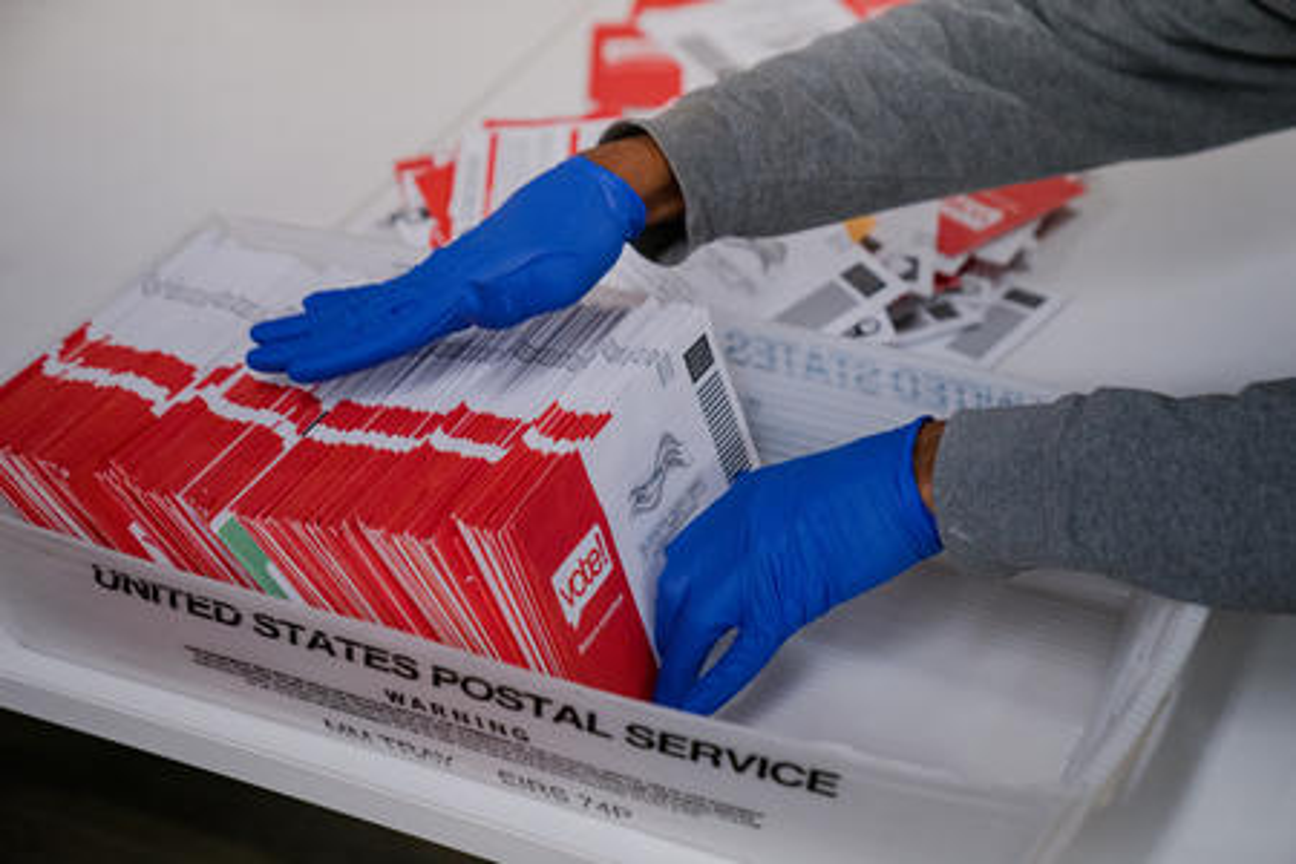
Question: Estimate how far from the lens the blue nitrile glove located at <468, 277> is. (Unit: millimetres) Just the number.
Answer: 951

